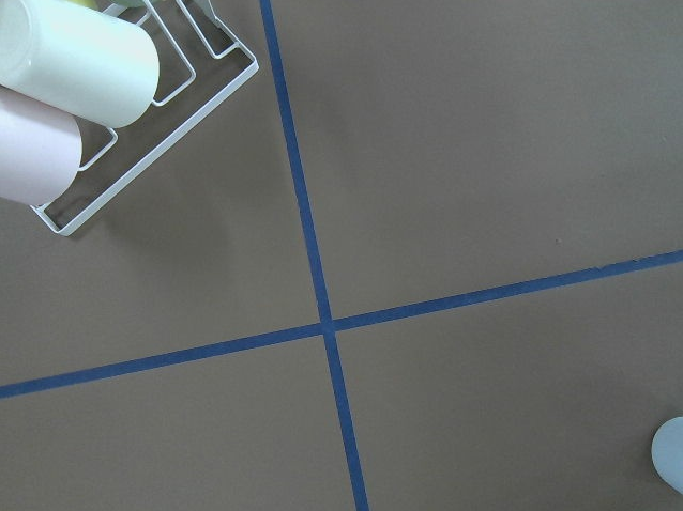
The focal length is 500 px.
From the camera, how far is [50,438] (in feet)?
1.318

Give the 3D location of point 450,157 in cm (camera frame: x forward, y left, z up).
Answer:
(43.3, -9.4, 8.5)

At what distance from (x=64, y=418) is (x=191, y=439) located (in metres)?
0.105

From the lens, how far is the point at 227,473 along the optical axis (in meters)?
0.397

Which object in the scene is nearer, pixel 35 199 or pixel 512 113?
pixel 35 199

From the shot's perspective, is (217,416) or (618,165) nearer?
(217,416)

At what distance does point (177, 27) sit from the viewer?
446mm

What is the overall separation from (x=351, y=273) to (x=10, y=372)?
294mm

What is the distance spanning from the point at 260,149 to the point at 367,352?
0.648 ft

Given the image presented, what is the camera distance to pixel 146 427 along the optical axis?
40.3 centimetres

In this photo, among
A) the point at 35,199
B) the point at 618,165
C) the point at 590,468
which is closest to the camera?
the point at 35,199

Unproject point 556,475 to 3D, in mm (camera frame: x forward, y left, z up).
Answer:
(394, -171, -175)

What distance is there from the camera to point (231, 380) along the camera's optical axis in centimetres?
40.7

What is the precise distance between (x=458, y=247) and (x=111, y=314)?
0.296 m

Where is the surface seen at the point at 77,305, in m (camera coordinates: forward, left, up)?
(0.417, 0.221, -0.042)

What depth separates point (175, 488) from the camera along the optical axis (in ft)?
1.298

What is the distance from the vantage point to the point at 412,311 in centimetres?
41.4

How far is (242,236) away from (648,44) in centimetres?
40.1

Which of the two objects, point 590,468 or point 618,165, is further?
point 618,165

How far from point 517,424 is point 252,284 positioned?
24.5 centimetres

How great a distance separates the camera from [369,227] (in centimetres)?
42.5

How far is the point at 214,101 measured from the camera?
0.437 metres

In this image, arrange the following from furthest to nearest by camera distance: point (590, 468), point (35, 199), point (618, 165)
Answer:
point (618, 165)
point (590, 468)
point (35, 199)
